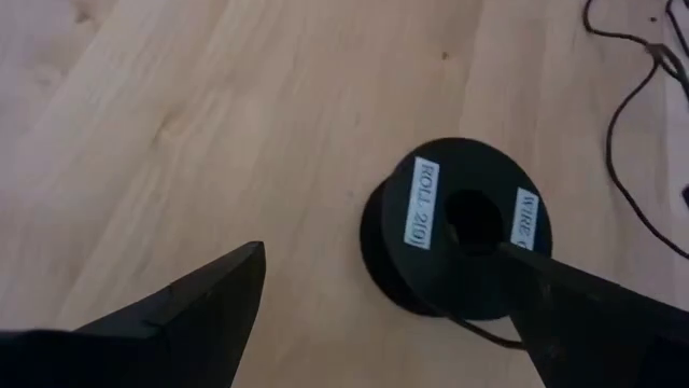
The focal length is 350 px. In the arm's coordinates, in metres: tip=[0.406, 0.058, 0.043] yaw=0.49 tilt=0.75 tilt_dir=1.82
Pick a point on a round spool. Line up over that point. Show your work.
Round spool: at (455, 204)
Spot straight below the gripper: (351, 277)
Offset right in the picture ≈ 0.034 m
Offset up in the picture ≈ 0.024 m
Picture right, in the arm's axes = (cos(yaw), sin(yaw)) = (cos(0.49), sin(0.49)) = (0.882, 0.471)
Picture up, in the arm's axes = (-sin(yaw), cos(yaw)) = (-0.471, 0.882)
Move = offset right · picture right + offset up · picture up = 0.034 · (0.882, 0.471) + 0.024 · (-0.471, 0.882) = (0.019, 0.037) m
Goal = tip + move = (0.406, 0.058) + (0.019, 0.037) = (0.425, 0.095) m
Length of the move = √(0.019² + 0.037²) = 0.042 m
Already lined up (within 0.02 m)? 0.042 ≥ 0.02, so no
